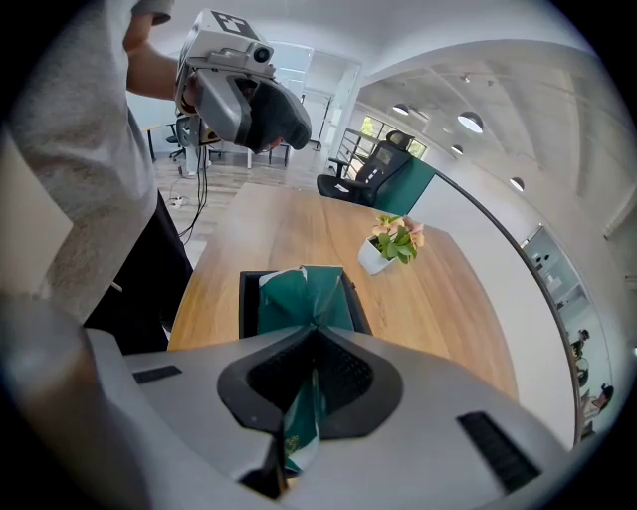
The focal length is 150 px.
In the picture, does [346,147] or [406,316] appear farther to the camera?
[346,147]

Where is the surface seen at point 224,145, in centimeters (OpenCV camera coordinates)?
(-191.6, -218.3, 239.6)

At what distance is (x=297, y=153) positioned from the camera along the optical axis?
3.467m

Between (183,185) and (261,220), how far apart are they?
2.235 meters

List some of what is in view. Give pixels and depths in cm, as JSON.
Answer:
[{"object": "green plastic tissue pack", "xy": [303, 296], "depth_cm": 12.5}]

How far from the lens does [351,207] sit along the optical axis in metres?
0.518

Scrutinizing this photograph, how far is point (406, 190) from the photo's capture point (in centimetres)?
105.4

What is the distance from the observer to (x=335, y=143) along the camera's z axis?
2981 mm

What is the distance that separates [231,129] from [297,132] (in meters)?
0.063

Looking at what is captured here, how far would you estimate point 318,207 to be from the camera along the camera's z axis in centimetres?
45.6

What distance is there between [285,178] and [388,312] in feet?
8.363

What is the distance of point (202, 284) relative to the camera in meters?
0.219

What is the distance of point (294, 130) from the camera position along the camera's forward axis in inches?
4.56

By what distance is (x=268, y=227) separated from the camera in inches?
13.58

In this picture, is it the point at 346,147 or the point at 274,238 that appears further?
the point at 346,147

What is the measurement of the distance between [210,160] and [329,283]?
3.360 m

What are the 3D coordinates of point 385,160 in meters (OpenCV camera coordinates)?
(0.641, -0.876, 1.235)

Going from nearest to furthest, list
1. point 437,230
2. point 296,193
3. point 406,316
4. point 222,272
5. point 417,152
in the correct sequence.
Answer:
1. point 222,272
2. point 406,316
3. point 296,193
4. point 437,230
5. point 417,152
